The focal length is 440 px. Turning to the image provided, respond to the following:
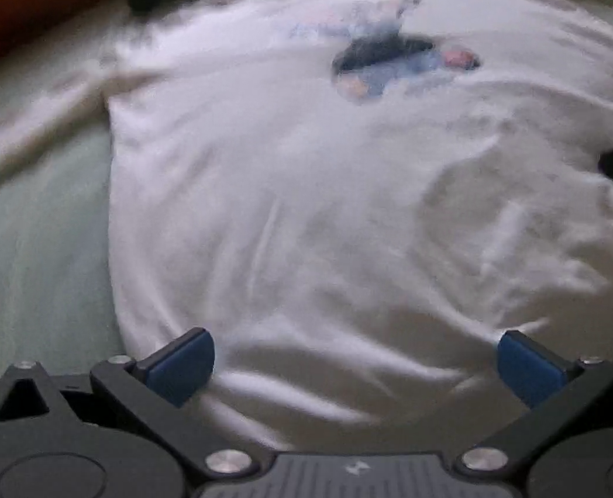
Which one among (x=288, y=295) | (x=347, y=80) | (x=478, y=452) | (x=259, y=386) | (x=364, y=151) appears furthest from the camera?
(x=347, y=80)

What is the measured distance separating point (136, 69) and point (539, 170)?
31.1 centimetres

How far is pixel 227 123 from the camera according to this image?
10.05 inches

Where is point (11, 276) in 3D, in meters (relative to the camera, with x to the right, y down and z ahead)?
(-0.167, 0.017, 0.205)

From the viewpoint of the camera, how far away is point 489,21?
0.993 ft

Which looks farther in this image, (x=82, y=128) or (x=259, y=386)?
(x=82, y=128)

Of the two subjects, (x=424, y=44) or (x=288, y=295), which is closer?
(x=288, y=295)

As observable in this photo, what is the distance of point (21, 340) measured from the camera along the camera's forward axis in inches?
6.95

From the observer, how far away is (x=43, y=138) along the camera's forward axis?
11.58 inches

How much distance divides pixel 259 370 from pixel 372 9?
335 millimetres

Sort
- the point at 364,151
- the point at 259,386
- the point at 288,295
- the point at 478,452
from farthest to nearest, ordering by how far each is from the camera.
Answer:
the point at 364,151, the point at 288,295, the point at 259,386, the point at 478,452

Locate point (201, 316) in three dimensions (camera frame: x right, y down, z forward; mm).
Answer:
(-41, 26, 166)

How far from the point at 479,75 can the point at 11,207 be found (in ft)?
1.07

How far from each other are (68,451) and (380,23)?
0.36 metres

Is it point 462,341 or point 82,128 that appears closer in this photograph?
point 462,341

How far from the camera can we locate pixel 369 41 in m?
0.30

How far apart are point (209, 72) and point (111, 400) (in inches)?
11.18

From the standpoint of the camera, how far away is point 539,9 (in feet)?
1.03

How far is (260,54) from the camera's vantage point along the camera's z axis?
314 mm

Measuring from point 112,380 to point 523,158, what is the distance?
201 millimetres

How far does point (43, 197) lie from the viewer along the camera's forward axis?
24.8 cm

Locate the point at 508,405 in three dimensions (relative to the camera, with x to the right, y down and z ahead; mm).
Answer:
(71, 58, 139)

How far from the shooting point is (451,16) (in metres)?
0.32
